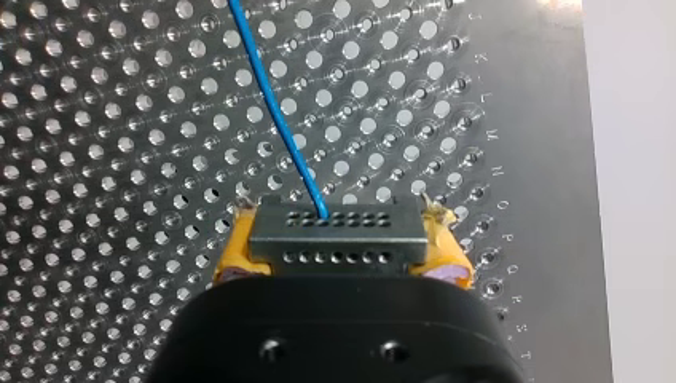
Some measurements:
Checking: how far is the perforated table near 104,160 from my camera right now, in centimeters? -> 28.6cm from the camera.
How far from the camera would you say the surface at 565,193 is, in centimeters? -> About 26.5cm.
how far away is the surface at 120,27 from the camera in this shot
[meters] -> The camera is 0.261m from the surface at 120,27.
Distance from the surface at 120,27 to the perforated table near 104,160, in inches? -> Approximately 3.0in.
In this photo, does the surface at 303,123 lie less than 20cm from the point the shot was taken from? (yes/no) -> no
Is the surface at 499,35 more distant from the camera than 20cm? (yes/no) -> yes
